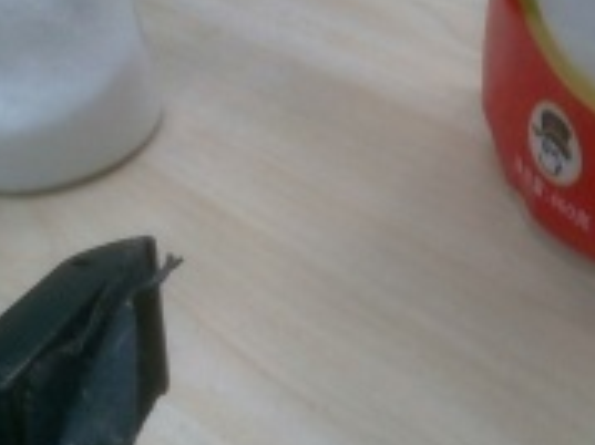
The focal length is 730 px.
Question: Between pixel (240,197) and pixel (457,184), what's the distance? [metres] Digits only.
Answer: 0.070

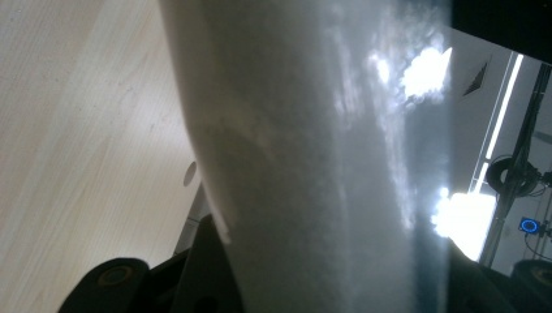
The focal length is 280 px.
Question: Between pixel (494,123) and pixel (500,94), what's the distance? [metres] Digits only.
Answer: 0.222

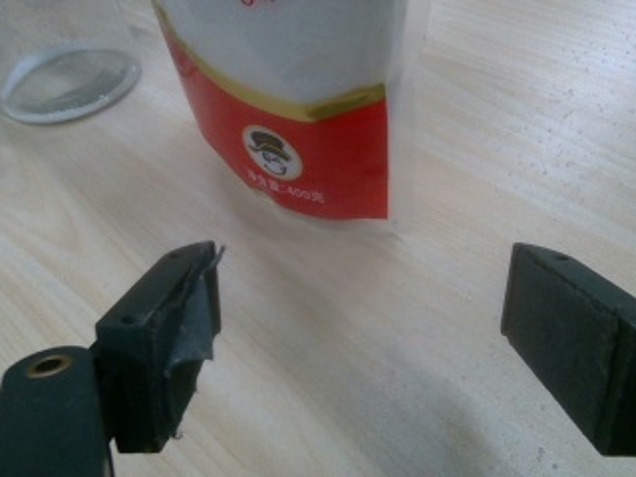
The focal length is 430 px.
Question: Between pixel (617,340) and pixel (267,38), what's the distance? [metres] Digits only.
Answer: 0.096

